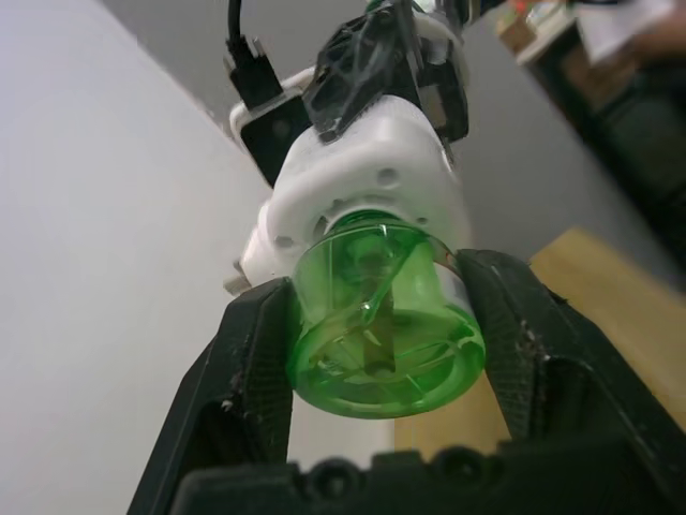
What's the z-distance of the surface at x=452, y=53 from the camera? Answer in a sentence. The image puts the surface at x=452, y=53 at a depth of 17.7 cm.
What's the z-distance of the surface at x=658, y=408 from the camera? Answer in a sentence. The image puts the surface at x=658, y=408 at a depth of 6.0 cm.
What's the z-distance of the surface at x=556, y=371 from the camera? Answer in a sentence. The image puts the surface at x=556, y=371 at a depth of 6.4 cm.
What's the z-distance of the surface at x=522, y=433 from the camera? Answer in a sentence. The image puts the surface at x=522, y=433 at a depth of 7.2 cm.
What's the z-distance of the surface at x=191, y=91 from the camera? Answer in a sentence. The image puts the surface at x=191, y=91 at a depth of 71.5 cm.
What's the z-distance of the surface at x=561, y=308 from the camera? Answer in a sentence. The image puts the surface at x=561, y=308 at a depth of 7.1 cm.
